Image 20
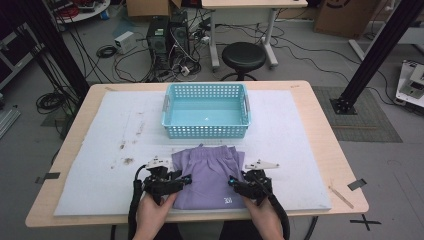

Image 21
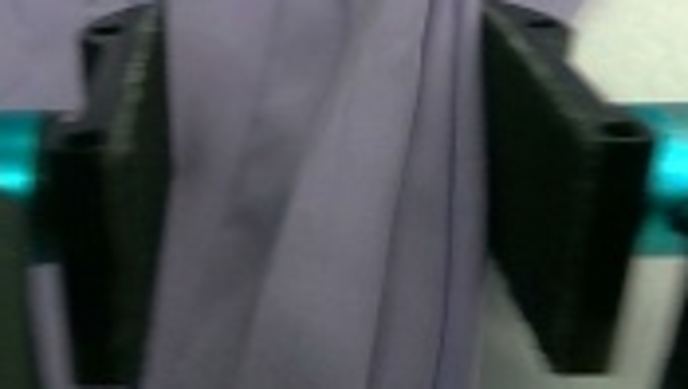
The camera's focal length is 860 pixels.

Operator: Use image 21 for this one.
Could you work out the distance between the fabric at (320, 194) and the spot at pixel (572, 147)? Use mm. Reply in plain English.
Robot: Straight-line distance, the fabric at (320, 194) to the spot at pixel (572, 147): 26 mm.
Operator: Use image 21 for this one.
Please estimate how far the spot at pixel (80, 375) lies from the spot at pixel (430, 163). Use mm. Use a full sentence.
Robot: Measured point to point, the spot at pixel (80, 375) and the spot at pixel (430, 163) are 42 mm apart.
